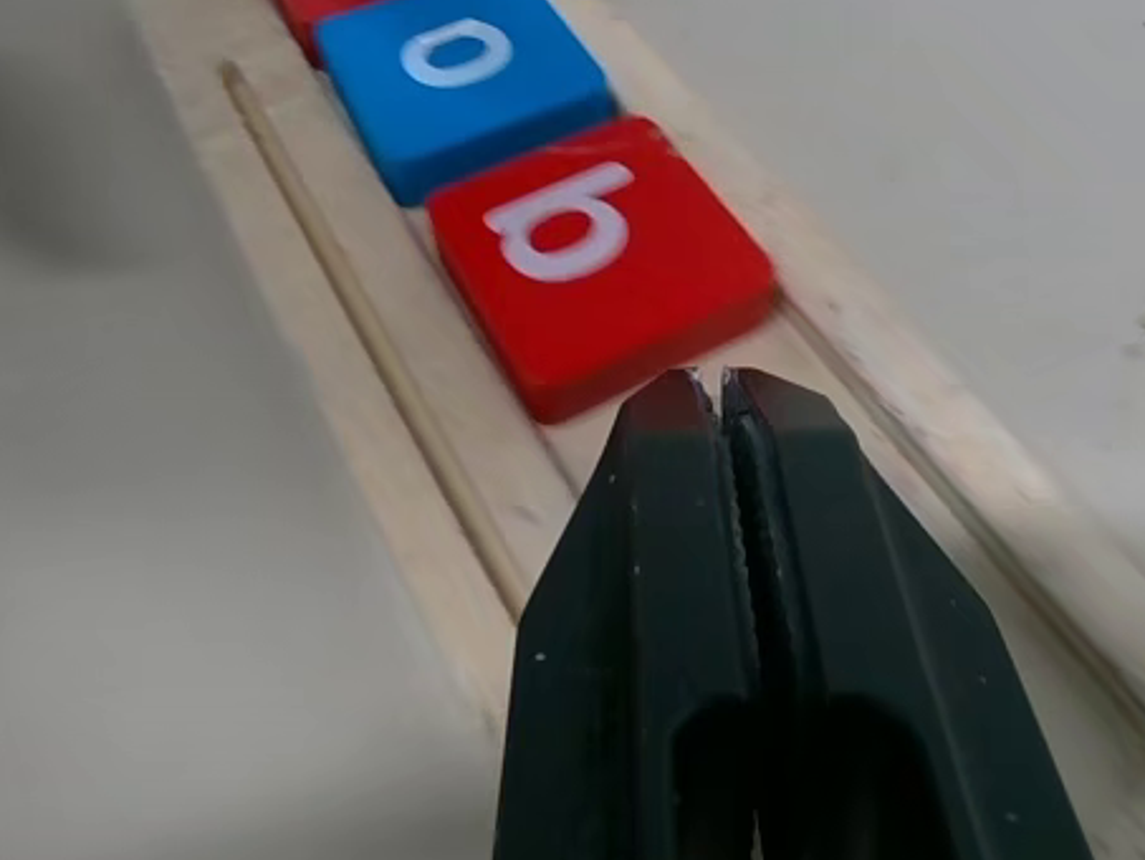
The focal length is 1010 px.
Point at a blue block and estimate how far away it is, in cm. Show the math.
Pixel: (461, 74)
Opposite edges: (352, 120), (564, 26)
Span in the image = √((564 − 352)² + (120 − 26)²) = 232 px
Physical span ≈ 3.1 cm
Distance = focal length × physical span ÷ span in the image = 1010 × 3.1 ÷ 232 = 13.5 cm
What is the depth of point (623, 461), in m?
0.079
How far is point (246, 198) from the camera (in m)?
0.127
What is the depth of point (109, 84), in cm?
14.4
